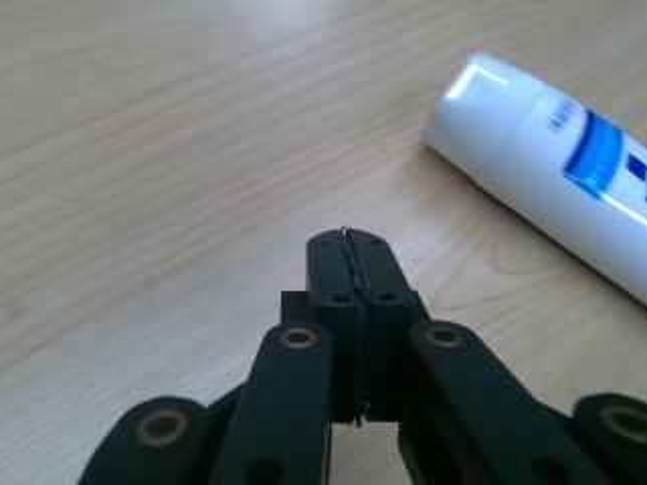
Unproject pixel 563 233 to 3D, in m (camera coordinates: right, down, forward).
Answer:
(0.079, -0.003, 0.150)

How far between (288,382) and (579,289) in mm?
134

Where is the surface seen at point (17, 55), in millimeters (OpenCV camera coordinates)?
(-130, -79, 177)

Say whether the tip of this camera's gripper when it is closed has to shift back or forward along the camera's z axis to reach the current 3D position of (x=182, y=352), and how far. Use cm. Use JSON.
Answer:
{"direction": "forward", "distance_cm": 1.9}

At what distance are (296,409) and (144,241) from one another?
110mm

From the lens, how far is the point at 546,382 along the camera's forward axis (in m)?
0.14

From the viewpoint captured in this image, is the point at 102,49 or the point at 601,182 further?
the point at 102,49

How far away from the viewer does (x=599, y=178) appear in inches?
5.48

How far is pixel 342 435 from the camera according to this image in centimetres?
12.7

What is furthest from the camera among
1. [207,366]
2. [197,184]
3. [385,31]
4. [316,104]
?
[385,31]

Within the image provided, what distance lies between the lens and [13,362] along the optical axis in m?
0.12

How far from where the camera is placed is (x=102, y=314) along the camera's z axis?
0.14 meters

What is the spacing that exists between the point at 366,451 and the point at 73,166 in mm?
140

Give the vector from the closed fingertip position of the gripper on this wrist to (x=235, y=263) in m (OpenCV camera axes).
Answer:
(-0.033, 0.000, 0.034)

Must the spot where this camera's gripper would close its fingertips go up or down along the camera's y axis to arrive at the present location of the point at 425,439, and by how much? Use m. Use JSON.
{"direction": "down", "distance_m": 0.024}

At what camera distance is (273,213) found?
158mm

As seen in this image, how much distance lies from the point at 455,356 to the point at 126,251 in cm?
11.7

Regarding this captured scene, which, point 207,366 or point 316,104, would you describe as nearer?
point 207,366

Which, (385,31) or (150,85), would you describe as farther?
(385,31)

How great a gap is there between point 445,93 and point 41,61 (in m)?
0.16

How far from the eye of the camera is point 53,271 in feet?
0.46

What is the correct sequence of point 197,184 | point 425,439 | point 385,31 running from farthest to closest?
point 385,31
point 197,184
point 425,439

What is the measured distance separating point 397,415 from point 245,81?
0.15 meters

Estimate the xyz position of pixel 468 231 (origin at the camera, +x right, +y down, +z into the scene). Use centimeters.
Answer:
(5.2, -0.4, 16.3)

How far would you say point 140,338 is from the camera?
13.3 centimetres

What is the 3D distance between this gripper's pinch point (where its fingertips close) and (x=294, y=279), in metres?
0.04

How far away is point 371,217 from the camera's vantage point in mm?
161
